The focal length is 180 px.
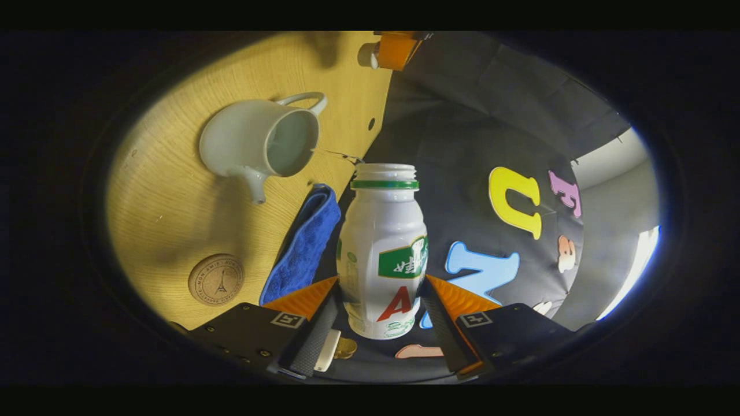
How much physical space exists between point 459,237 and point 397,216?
49.5 centimetres

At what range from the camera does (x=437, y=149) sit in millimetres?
515

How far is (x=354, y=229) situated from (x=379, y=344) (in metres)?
0.53

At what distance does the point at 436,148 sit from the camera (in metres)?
0.52

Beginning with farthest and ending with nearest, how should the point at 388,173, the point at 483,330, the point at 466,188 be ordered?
1. the point at 466,188
2. the point at 388,173
3. the point at 483,330

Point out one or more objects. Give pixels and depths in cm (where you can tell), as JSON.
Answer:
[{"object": "teapot", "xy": [254, 144]}, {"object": "bottle", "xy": [382, 254], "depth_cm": 9.5}, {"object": "cloth", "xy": [303, 248]}, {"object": "coaster", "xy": [217, 281]}]

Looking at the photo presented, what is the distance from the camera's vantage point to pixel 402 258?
0.314ft

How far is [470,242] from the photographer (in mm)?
498

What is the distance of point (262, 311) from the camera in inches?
2.58

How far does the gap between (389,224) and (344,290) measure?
0.216ft

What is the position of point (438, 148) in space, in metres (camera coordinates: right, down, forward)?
(0.234, -0.287, 0.515)

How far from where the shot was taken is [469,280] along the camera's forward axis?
0.48 m

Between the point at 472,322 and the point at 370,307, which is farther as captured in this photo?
the point at 370,307

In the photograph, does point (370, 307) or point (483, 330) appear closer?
point (483, 330)

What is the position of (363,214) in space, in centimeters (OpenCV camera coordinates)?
(-0.4, -0.5, 9.7)

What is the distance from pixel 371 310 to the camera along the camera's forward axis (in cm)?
10.6

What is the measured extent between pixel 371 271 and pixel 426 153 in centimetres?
54.8

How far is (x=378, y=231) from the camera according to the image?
0.305ft
